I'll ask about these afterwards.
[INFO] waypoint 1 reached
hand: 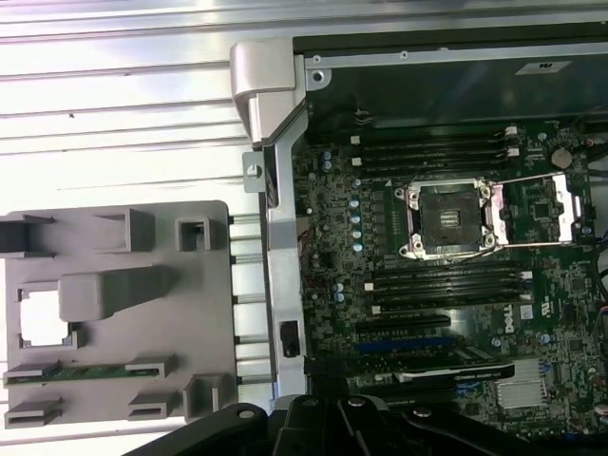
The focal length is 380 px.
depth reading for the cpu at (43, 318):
14 inches.
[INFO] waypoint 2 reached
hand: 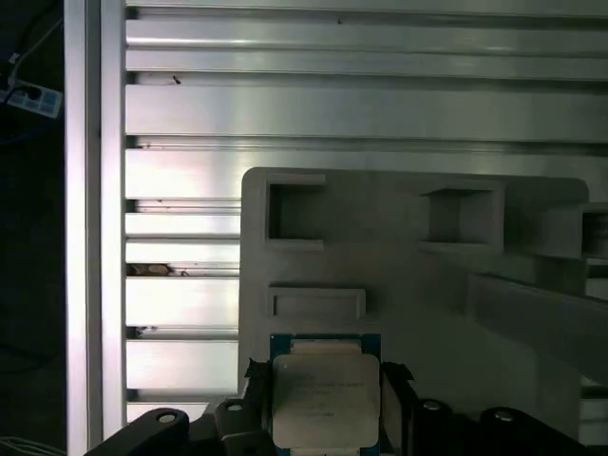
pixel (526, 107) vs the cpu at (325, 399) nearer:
The cpu at (325, 399).
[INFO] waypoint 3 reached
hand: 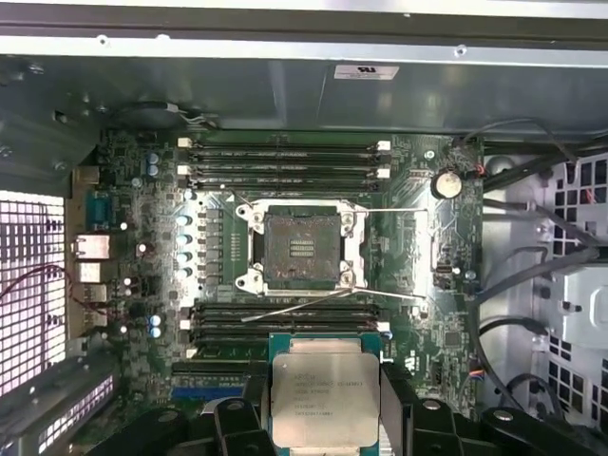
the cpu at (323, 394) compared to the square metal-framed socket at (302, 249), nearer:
The cpu.
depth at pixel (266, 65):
7 inches.
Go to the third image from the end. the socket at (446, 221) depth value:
14 inches.
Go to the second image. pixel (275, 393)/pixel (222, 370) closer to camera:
Pixel (275, 393).
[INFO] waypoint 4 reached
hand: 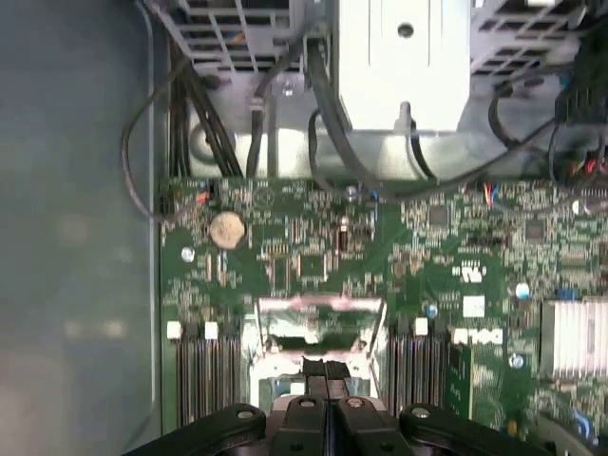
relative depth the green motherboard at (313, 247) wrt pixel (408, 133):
3 inches.
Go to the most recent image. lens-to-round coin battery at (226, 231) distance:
8 inches.
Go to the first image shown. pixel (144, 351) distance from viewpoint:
14 inches.
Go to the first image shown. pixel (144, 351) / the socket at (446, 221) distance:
12 inches.
